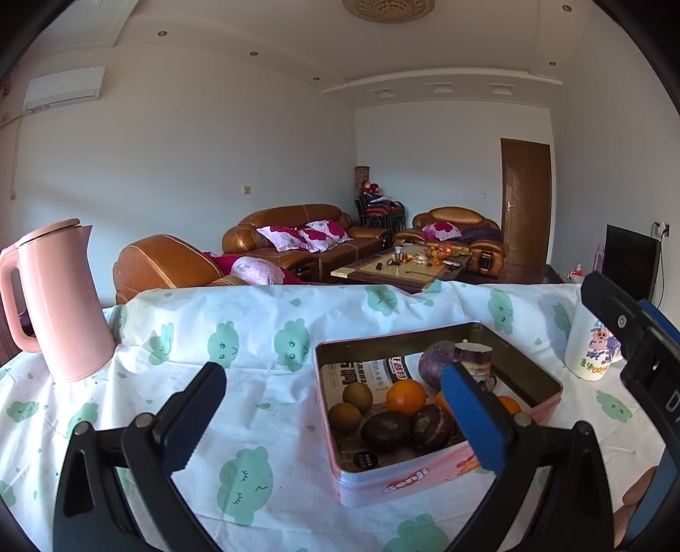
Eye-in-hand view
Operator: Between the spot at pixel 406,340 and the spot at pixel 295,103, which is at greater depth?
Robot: the spot at pixel 295,103
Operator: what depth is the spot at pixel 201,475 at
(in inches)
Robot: 5.7 in
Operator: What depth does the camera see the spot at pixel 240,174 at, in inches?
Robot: 101.7 in
